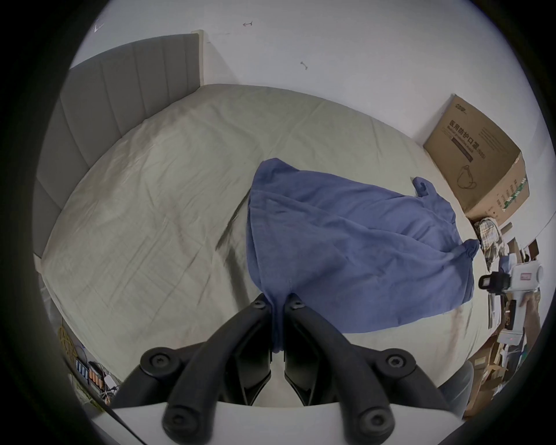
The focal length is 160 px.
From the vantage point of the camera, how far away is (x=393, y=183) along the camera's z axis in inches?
14.61

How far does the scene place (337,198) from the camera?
0.287 meters

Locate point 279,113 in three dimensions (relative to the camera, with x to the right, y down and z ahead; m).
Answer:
(0.002, -0.368, 0.475)

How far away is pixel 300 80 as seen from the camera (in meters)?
0.666

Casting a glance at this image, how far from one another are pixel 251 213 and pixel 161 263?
14.9cm

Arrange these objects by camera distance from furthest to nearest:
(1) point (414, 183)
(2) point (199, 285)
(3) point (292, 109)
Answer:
(3) point (292, 109) > (1) point (414, 183) > (2) point (199, 285)

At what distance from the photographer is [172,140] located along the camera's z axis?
1.082 feet

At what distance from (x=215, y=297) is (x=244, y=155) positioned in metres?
0.272

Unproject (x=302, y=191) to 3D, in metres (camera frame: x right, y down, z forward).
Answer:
(0.042, -0.056, 0.283)

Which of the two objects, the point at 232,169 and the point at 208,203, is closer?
the point at 208,203

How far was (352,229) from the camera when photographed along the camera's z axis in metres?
0.252

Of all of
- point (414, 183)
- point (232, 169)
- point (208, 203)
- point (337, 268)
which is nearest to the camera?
point (337, 268)

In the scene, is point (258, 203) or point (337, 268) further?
point (258, 203)

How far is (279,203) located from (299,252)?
89 mm

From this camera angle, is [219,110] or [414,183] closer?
[414,183]

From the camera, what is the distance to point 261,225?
228mm

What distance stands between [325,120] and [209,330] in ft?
2.160

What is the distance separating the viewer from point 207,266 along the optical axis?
195 millimetres

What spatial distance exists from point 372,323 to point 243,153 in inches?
15.10

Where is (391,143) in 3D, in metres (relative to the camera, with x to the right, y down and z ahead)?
(0.486, -0.344, 0.545)

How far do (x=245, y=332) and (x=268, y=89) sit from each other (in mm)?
948

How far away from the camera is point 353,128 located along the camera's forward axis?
0.522 meters

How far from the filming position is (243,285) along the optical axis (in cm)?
19.2
